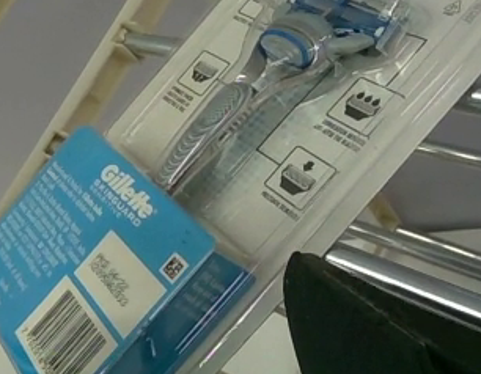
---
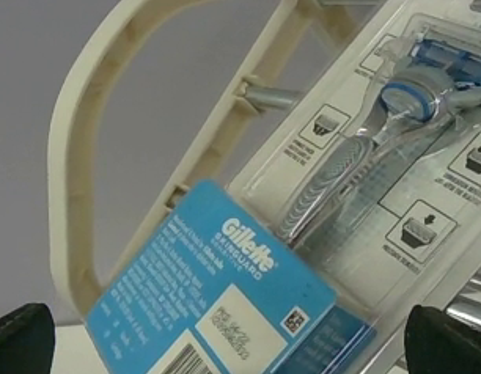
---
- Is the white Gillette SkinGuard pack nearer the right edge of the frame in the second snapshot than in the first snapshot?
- yes
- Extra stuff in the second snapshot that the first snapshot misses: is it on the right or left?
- left
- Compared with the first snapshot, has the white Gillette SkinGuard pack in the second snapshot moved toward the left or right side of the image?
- right
